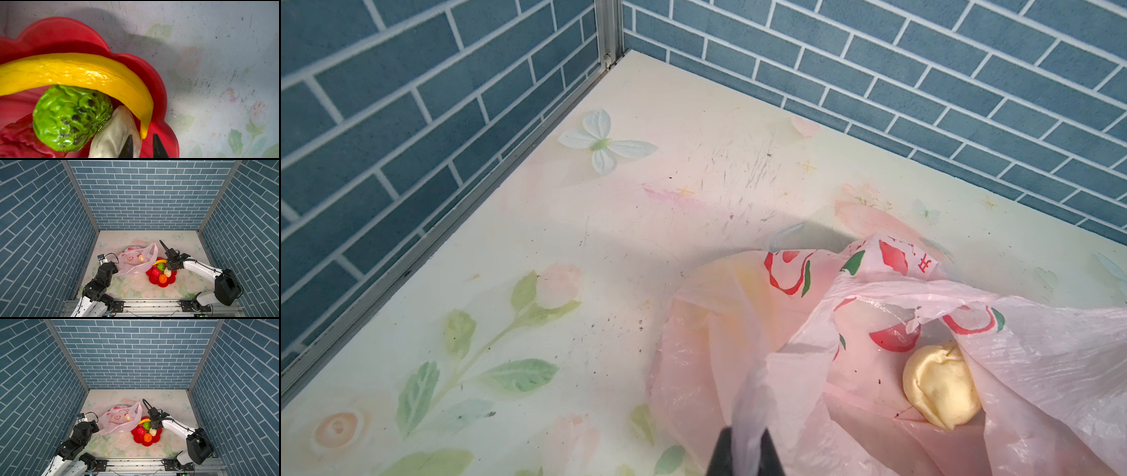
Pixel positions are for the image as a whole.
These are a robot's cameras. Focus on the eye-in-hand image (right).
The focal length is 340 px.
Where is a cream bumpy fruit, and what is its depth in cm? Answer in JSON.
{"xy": [943, 385], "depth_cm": 30.1}
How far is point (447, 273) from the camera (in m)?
0.31
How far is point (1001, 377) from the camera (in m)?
0.28
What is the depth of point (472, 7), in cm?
33.9
